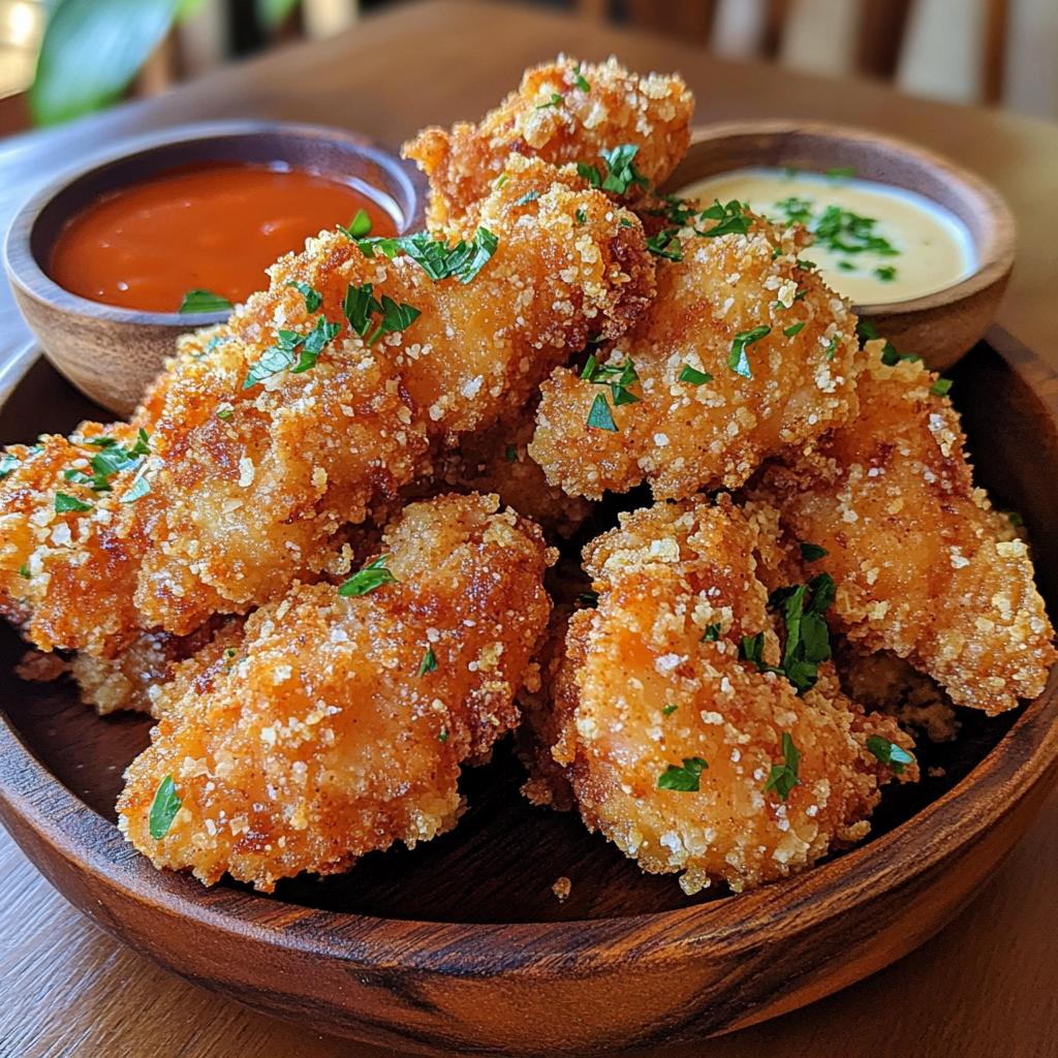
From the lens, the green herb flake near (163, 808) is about 0.279 m away.
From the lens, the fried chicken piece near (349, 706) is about 0.287 m away.
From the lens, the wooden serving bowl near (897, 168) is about 0.436 m away.
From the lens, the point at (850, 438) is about 0.322 m away.
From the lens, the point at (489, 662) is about 0.295 m away.
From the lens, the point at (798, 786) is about 0.286 m away.
